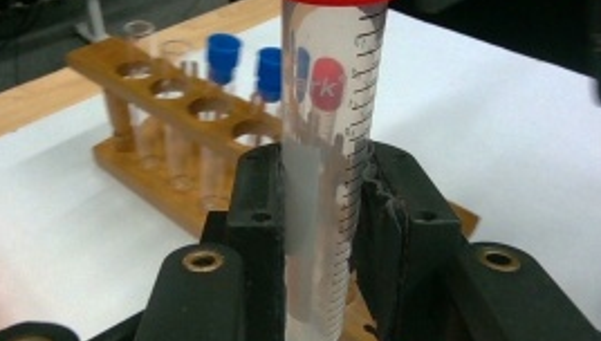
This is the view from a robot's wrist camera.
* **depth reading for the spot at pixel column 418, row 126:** 38.8 cm
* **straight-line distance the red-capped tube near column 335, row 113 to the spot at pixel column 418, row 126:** 32.8 cm
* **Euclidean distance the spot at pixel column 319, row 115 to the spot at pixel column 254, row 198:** 1.8 cm
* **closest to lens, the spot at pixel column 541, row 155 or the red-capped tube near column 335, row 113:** the red-capped tube near column 335, row 113
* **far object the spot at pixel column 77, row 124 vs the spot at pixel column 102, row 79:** the spot at pixel column 77, row 124
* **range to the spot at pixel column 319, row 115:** 7.3 cm
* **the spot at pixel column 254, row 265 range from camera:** 7.7 cm
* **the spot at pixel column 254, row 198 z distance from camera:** 8.1 cm
